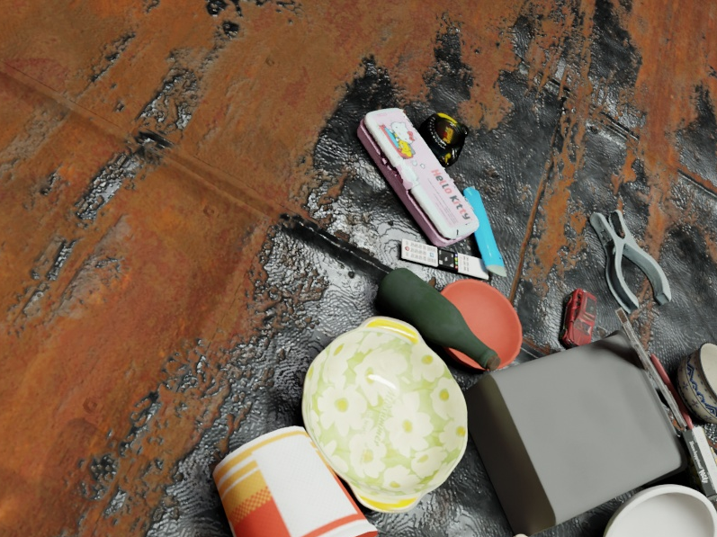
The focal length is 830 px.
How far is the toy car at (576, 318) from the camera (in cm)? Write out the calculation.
Edges: (579, 288), (571, 348)
Actual size parallel to the image plane ≈ 8.2 cm
Apparent size = sqrt((579 - 571)^2 + (348 - 288)^2) = 61 px
Distance = focal length * actual size / apparent size = 830 * 8.2 / 61 = 111.6 cm
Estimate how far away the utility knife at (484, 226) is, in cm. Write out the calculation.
Edges: (468, 186), (499, 276)
Actual size parallel to the image plane ≈ 12.6 cm
Apparent size = sqrt((499 - 468)^2 + (276 - 186)^2) = 95 px
Distance = focal length * actual size / apparent size = 830 * 12.6 / 95 = 110.1 cm
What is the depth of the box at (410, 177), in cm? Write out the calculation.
Edges: (370, 112), (463, 240)
Actual size parallel to the image plane ≈ 20.6 cm
Apparent size = sqrt((463 - 370)^2 + (240 - 112)^2) = 158 px
Distance = focal length * actual size / apparent size = 830 * 20.6 / 158 = 108.2 cm
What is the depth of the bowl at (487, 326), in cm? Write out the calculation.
Edges: (475, 279), (475, 368)
Actual size parallel to the image plane ≈ 11.0 cm
Apparent size = 368 - 279 = 89 px
Distance = focal length * actual size / apparent size = 830 * 11.0 / 89 = 102.6 cm
